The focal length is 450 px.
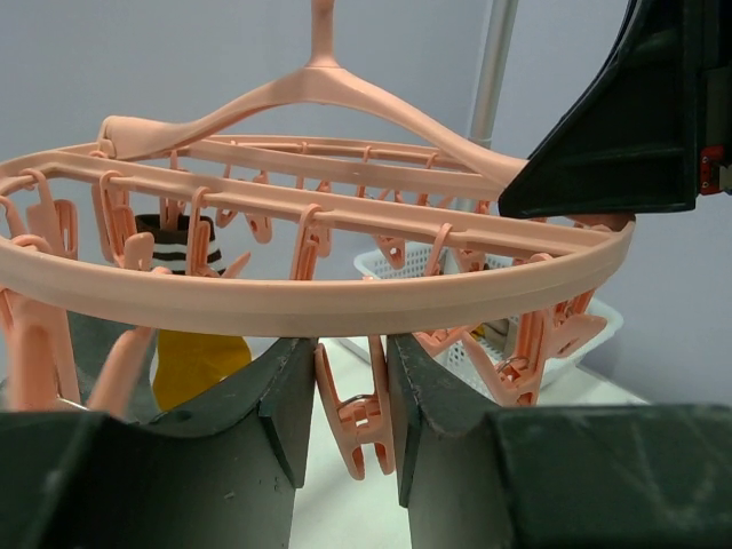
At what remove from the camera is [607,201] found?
194 millimetres

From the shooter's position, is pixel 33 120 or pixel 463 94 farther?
pixel 463 94

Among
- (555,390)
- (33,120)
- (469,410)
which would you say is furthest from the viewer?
(555,390)

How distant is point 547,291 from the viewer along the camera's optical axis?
14.5 cm

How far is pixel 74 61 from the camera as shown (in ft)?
1.253

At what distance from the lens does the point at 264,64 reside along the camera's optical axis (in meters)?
0.499

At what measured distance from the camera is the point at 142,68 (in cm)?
42.0

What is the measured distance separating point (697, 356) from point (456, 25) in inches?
23.21

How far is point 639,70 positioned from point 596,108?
19mm

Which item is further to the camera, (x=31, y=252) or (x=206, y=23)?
(x=206, y=23)

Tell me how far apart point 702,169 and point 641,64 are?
1.90 inches

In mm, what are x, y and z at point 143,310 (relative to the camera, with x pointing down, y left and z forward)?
(9, 65, 129)

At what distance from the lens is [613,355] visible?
700mm

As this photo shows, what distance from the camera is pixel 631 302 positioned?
660 millimetres

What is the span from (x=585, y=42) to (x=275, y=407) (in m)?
0.708

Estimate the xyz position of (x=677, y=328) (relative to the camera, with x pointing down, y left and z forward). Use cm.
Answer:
(6.7, -43.5, 62.4)

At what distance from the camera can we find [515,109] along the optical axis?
706 mm
